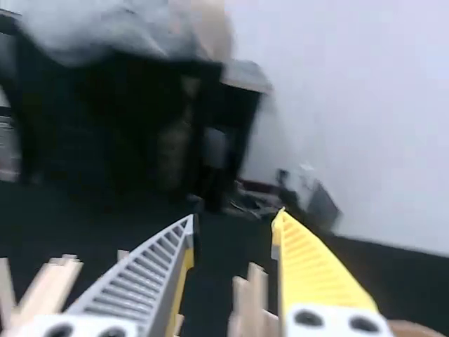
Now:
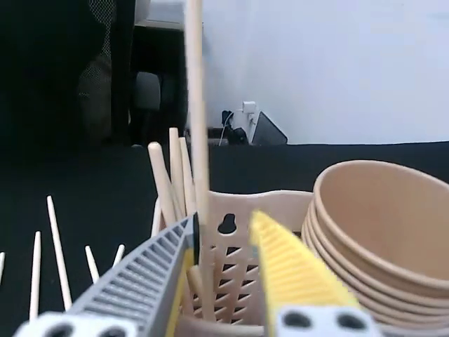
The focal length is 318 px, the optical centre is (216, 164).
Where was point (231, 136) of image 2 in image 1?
[285, 196]
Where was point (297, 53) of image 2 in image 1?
[364, 132]
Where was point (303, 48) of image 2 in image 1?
[372, 129]
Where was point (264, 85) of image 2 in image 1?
[326, 154]
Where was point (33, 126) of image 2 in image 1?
[113, 170]
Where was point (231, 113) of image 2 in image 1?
[287, 173]
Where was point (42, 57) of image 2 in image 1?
[136, 116]
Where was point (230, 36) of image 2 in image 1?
[300, 103]
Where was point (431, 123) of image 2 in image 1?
out of view
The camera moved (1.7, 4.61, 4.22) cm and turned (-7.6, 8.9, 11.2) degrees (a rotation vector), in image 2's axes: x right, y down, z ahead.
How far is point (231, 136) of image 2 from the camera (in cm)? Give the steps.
Match in image 1: (285, 196)
Lens distortion: small
With the camera's turn undone = (285, 196) rotated by (7.6, -8.9, -11.2) degrees = (235, 145)
Parallax in y = 145 - 136 = 9 px, too small to triangulate
Estimated depth: about 177.7 cm
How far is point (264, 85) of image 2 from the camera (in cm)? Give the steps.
Match in image 1: (326, 154)
Lens distortion: small
With the camera's turn undone = (326, 154) rotated by (7.6, -8.9, -11.2) degrees = (267, 97)
Parallax in y = 97 - 85 = 12 px
Pixels from centre = 97 - 164 = -67 px
Depth = (focal length * move down - pixels from centre * move ahead) / parallax = (318 * 4.61 - (-67) * 4.22) / 12 = (1465.98 - (-282.74)) / 12 = 1748.72 / 12 = 145.7 cm
